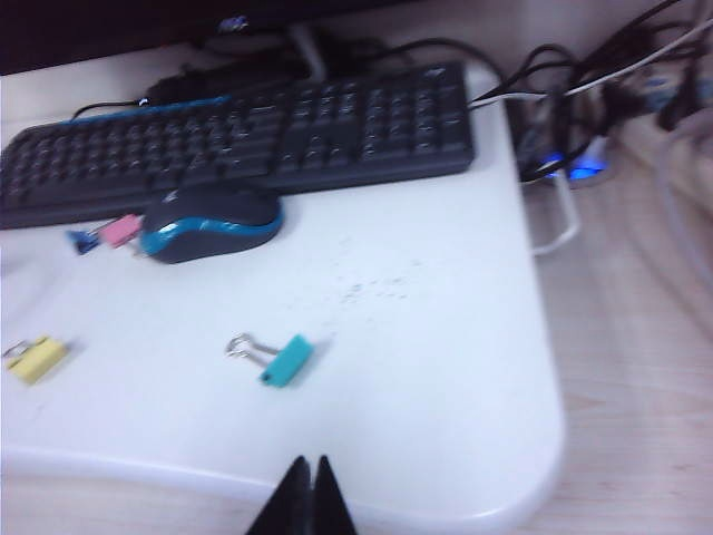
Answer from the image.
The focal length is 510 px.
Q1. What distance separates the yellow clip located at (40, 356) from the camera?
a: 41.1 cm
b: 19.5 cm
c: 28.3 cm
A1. c

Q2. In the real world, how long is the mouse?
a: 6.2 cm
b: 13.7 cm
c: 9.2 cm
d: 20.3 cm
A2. c

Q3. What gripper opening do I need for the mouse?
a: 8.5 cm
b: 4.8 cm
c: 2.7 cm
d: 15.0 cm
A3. b

